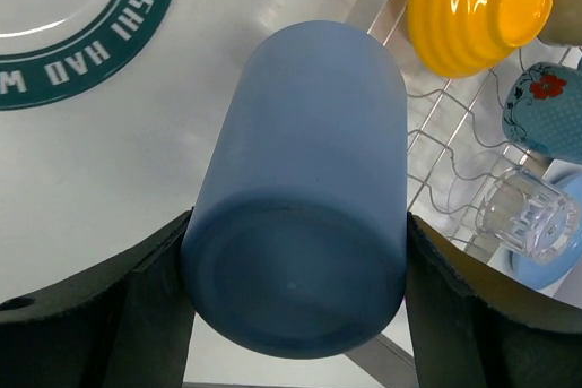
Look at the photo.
If you slide a card upward over the picture from the bottom, which of the blue cup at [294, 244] or the mug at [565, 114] disappears later?
Answer:
the mug
If pixel rows were numbered from the bottom of the photo upward, which of the blue cup or the mug would sit on a higher-numbered row?
Answer:
the mug
With a horizontal ruler's zero at the left edge of the photo, which has the larger reading, the blue cup or the mug?
Answer:
the mug
From the viewpoint of someone facing the lens, which side is the mug on when compared to the blue cup, left or right?
Answer:
left
With depth measured from the camera, does `depth(the mug) < depth(the blue cup)` hold?
Answer:
no
